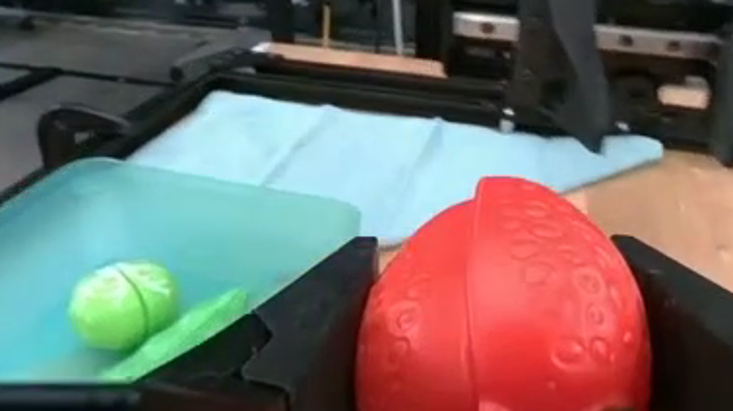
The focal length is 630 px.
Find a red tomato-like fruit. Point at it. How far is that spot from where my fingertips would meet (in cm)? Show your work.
Where the fingertips would meet: pixel (496, 267), depth ≈ 11.0 cm
Red tomato-like fruit: pixel (503, 365), depth ≈ 7.4 cm
Forward = object depth - fingertip depth = 7.4 - 11.0 = -3.6 cm
Right of the fingertips ≈ -0.2 cm
Down from the fingertips ≈ 0.5 cm
Straight-line distance = √(forward² + right² + down²) = √((-3.6)² + (-0.2)² + 0.5²) = 3.6 cm
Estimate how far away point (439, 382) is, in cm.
7.6
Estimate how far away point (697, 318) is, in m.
0.074
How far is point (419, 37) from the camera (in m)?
0.977
